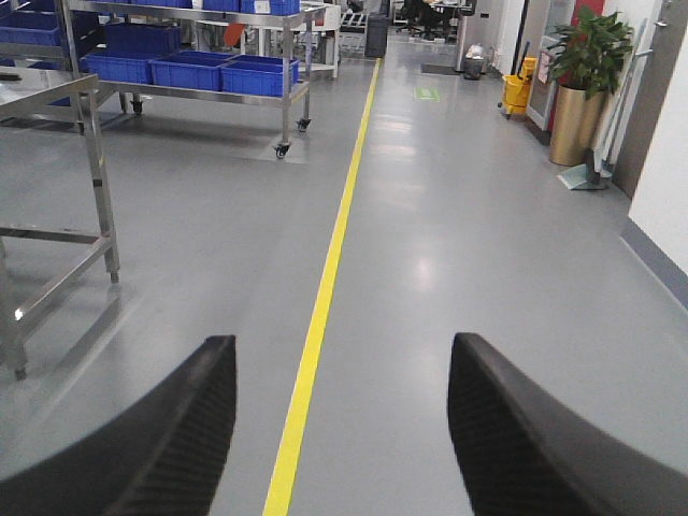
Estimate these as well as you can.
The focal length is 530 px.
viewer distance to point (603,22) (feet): 11.6
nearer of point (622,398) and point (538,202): point (622,398)
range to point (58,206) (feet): 8.8
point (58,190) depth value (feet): 9.4
